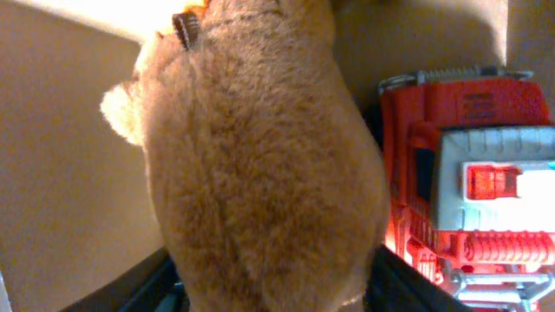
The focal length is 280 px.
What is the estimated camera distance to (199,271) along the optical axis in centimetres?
7.1

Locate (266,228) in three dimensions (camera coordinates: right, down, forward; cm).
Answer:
(-0.2, 1.9, 7.3)

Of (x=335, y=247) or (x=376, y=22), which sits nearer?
(x=335, y=247)

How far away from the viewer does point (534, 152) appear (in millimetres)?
75

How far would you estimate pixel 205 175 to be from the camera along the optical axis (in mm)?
76

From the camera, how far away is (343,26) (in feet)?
0.431

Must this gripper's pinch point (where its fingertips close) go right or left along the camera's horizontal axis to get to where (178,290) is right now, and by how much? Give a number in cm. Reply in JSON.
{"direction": "left", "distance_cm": 2.8}

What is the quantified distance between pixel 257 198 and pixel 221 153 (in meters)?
0.015

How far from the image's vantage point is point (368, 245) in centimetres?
7.9

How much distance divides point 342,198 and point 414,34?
9.5 centimetres

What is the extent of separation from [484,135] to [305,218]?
0.054 metres

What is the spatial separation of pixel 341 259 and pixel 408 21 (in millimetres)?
112

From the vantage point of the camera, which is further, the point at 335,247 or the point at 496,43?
the point at 496,43

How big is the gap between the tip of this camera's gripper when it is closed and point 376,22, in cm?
11.2

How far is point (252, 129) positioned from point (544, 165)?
78mm

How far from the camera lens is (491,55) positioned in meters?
0.123

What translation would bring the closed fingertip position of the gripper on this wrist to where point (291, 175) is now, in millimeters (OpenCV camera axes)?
(5, -29, -20)

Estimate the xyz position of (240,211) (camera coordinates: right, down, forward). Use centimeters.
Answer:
(-0.9, 1.5, 7.3)

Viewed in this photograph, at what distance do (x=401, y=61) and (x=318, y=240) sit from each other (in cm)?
9.9

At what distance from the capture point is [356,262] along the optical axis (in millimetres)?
77

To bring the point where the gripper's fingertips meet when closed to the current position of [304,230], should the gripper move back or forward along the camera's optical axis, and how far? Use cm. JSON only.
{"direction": "back", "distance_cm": 2.1}

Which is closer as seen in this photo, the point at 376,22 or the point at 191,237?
the point at 191,237

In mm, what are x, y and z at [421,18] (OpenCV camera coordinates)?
(66, -62, 126)

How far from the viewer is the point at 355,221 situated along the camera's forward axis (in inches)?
3.03

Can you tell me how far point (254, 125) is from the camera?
0.249 feet
